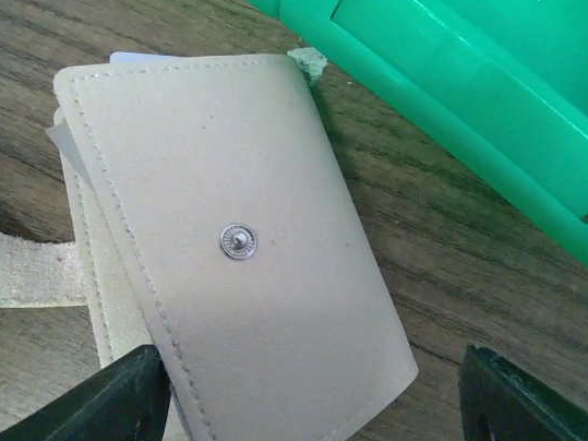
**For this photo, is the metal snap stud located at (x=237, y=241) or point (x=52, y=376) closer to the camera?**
The metal snap stud located at (x=237, y=241).

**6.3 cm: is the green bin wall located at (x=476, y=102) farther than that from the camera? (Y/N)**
Y.

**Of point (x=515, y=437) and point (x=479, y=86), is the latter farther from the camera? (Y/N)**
Y.

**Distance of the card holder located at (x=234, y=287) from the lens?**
9.8 cm.

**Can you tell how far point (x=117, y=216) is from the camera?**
9.2 cm.

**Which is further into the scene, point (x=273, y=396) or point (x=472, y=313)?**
Point (x=472, y=313).

